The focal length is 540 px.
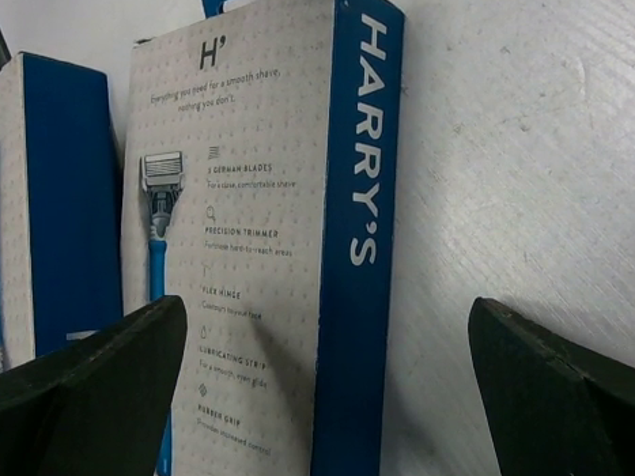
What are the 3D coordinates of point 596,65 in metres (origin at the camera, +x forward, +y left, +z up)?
(0.132, -0.070, 0.043)

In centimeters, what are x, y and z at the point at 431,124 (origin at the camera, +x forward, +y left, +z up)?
(16.3, -3.5, 3.5)

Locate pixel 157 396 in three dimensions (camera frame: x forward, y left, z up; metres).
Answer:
(0.126, 0.038, -0.037)

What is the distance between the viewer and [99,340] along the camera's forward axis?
0.11 meters

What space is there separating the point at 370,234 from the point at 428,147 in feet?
0.11

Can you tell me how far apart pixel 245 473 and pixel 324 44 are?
12.9 cm

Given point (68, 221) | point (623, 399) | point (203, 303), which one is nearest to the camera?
point (623, 399)

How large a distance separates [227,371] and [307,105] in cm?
8.6

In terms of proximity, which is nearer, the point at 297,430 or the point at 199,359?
the point at 297,430

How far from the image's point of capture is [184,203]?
187 mm

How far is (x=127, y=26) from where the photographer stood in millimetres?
288

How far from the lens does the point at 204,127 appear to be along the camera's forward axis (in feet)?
0.59

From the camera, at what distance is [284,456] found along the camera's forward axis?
0.15 meters

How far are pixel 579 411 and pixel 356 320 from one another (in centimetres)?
8.2

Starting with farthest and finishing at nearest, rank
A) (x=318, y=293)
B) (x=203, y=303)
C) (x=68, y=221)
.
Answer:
(x=68, y=221)
(x=203, y=303)
(x=318, y=293)

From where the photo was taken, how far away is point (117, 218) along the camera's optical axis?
8.56 inches

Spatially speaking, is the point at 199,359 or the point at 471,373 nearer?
the point at 471,373

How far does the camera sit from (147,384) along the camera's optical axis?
0.12 metres

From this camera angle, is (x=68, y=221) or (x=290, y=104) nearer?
(x=290, y=104)

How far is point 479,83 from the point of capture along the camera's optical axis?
0.502 feet

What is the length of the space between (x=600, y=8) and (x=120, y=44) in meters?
0.24

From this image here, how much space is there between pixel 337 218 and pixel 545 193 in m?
0.06

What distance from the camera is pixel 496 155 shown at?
0.15 meters
